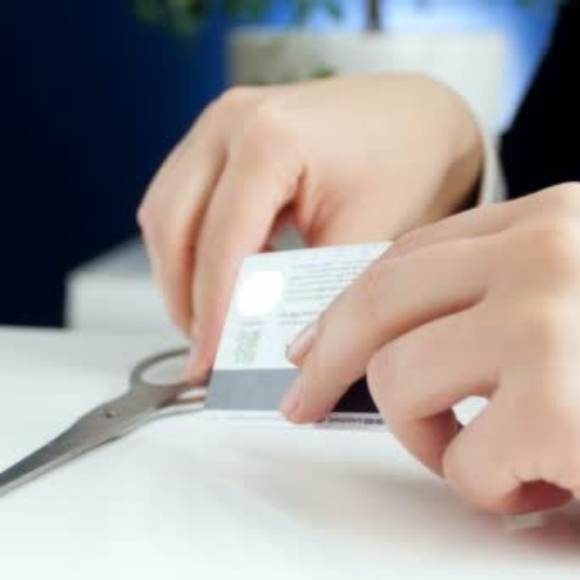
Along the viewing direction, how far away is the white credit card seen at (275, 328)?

From the viewpoint of this photo, the white credit card seen at (275, 328) is 0.454 m away.

